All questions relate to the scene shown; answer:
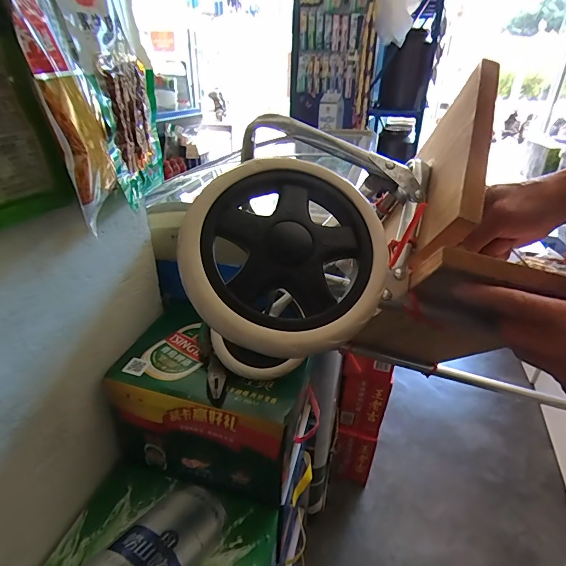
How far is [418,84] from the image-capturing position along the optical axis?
239.0cm

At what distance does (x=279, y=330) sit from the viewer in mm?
240

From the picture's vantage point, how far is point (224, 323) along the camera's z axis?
239 millimetres

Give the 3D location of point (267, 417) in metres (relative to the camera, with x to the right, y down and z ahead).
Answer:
(-0.020, 0.174, 0.485)

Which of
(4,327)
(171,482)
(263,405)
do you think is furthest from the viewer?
(171,482)

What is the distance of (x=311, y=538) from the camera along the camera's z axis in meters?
0.98

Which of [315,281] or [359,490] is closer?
[315,281]

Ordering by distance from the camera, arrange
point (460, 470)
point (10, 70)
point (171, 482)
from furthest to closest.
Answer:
point (460, 470) → point (171, 482) → point (10, 70)

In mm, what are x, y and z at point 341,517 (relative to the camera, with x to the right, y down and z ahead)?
(165, 659, 1051)

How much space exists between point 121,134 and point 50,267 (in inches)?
7.10

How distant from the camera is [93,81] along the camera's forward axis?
1.359 feet

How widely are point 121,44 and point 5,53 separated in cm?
17.6

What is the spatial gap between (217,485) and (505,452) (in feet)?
3.70

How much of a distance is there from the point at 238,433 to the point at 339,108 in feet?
8.06

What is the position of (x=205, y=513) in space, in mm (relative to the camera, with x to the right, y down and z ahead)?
(-113, 336, 546)

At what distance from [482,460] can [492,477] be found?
98 millimetres

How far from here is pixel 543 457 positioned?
4.078ft

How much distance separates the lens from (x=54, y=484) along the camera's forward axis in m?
0.50

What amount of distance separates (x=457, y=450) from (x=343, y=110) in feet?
6.83

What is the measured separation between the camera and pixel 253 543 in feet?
1.68

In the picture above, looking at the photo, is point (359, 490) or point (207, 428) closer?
point (207, 428)

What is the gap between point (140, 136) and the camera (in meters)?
0.52

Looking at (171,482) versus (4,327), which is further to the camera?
(171,482)
